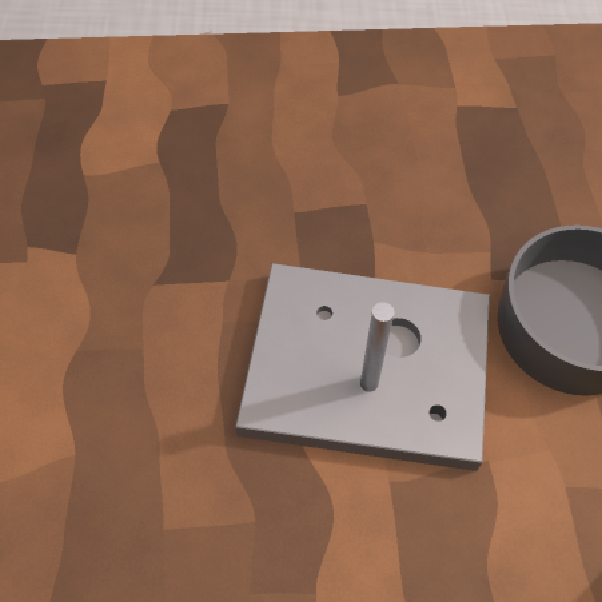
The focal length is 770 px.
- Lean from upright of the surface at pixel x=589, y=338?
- 90°.
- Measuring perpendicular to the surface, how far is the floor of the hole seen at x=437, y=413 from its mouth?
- 0.4 inches.
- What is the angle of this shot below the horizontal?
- 60°.
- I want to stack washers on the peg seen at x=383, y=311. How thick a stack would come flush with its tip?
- 2.3 inches.
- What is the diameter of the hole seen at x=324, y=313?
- 0.3 inches.
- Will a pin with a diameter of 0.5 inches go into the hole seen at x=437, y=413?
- Nope.
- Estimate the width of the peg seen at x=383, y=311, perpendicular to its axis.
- 0.3 inches.
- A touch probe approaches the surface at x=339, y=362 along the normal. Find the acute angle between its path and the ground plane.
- 90°.
